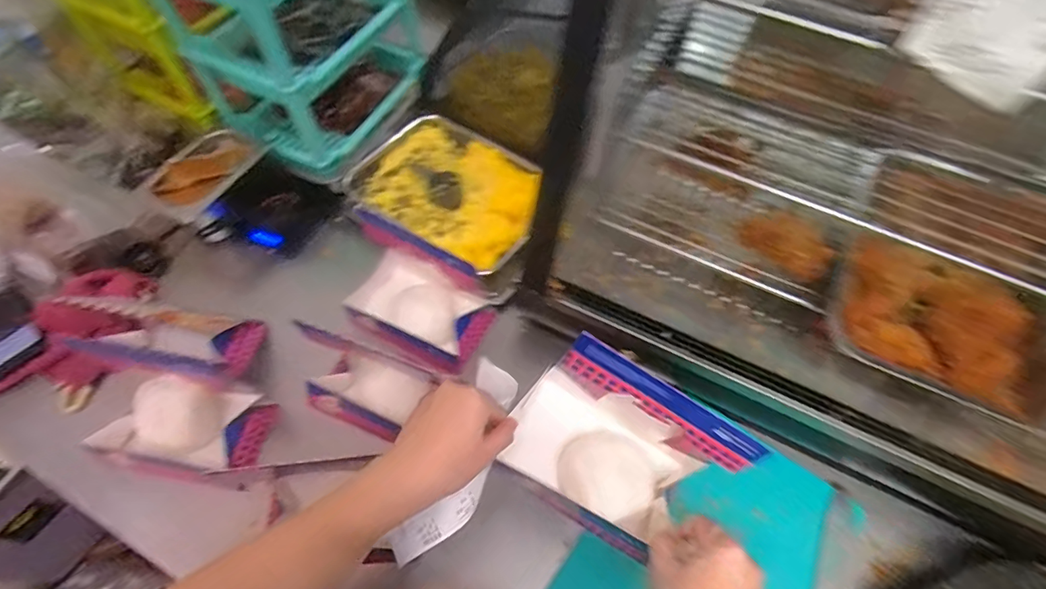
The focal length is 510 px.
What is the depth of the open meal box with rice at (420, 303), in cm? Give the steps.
Edges: (367, 278), (478, 346)
True size ≈ 17.5 cm
Size in the image = sqrt((478 - 367)^2 + (346 - 278)^2) = 130 px
Distance from the camera = focal length * true size / size in the image = 510 * 17.5 / 130 = 68.7 cm
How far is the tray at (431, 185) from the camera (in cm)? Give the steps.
Edges: (364, 159), (526, 241)
True size ≈ 29.5 cm
Size in the image = sqrt((526 - 364)^2 + (241 - 159)^2) = 182 px
Distance from the camera = focal length * true size / size in the image = 510 * 29.5 / 182 = 82.7 cm
